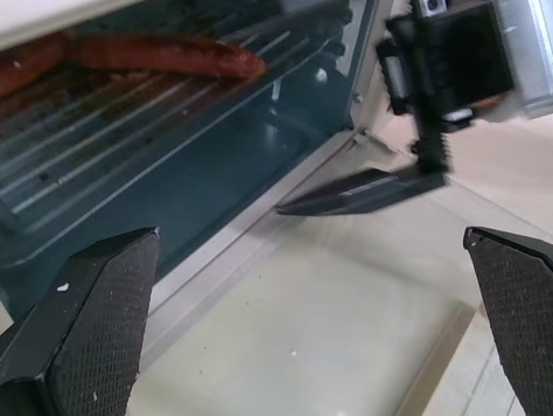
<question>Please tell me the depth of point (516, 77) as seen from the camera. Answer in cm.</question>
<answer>about 13.5 centimetres</answer>
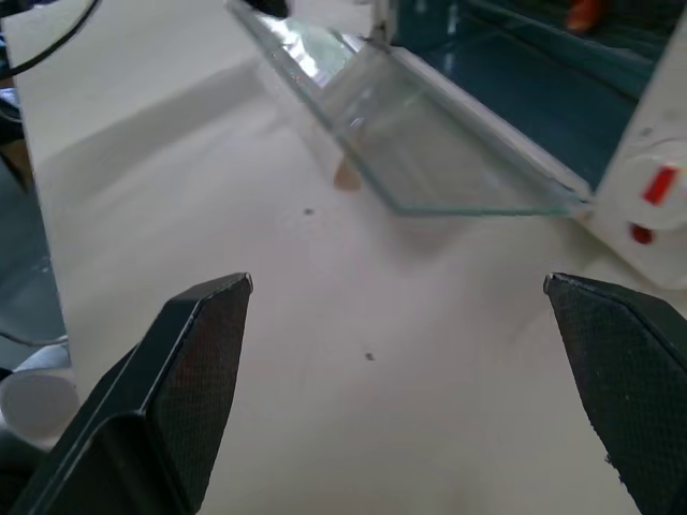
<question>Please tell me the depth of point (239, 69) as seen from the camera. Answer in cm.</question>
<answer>about 45.9 centimetres</answer>
